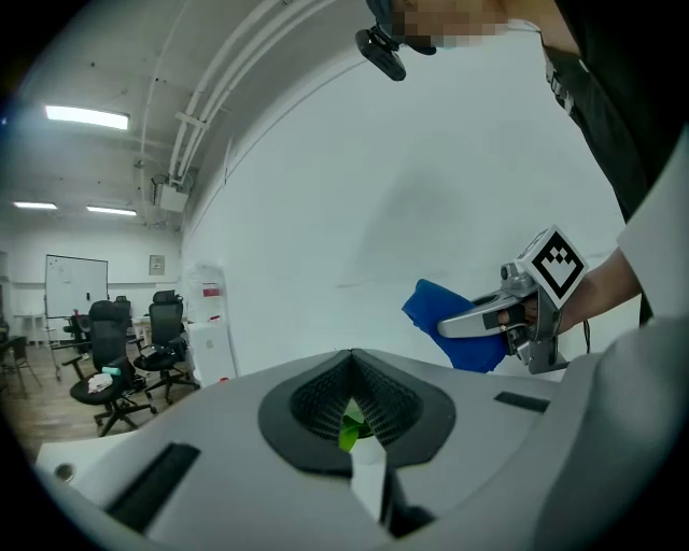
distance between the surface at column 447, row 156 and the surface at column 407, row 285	379 mm
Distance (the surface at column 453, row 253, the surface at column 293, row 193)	668 mm
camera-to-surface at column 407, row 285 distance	414 mm
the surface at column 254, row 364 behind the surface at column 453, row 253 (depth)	539 mm
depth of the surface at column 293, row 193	669 mm
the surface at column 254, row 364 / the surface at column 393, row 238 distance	1099 mm
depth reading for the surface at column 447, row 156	347 mm
